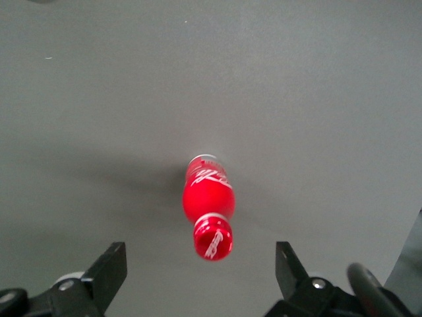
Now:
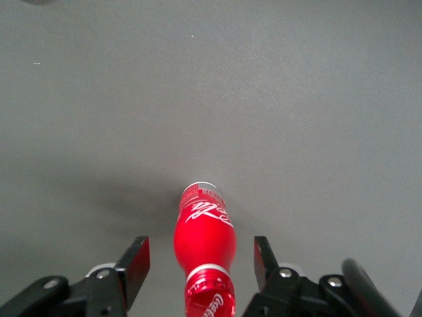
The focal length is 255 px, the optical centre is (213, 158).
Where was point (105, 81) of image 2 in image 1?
[111, 70]
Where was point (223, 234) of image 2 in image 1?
[223, 193]
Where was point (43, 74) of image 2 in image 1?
[55, 67]
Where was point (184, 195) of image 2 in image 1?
[190, 166]
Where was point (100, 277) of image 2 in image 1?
on the gripper
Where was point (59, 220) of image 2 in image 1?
[82, 196]
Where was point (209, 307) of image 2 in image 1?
[212, 242]
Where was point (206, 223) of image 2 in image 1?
[208, 185]
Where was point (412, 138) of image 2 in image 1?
[395, 102]
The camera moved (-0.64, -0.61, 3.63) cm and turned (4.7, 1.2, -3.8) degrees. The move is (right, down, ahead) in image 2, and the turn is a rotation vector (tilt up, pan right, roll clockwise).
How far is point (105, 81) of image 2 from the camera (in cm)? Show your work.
Match in image 1: (111, 70)
Lens distortion: small
With the camera's turn undone = (111, 70) rotated by (-4.7, -1.2, 3.8) degrees = (113, 86)
Shift in x = 113 − 105 = 8 px, too small to triangulate
Depth ≈ 28.1 cm
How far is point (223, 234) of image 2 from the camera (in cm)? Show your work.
Match in image 1: (223, 193)
Lens distortion: small
With the camera's turn undone = (223, 193) rotated by (-4.7, -1.2, 3.8) degrees = (215, 215)
Shift in y = 215 − 234 = -19 px
Pixels from centre = 215 − 158 = 57 px
Depth = (focal length × move down − pixels from centre × move ahead) / shift = (255 × (-0.61) − 57 × 3.63) / (-19) = (-155.55 − 206.91) / (-19) = -362.46 / (-19) = 19.1 cm
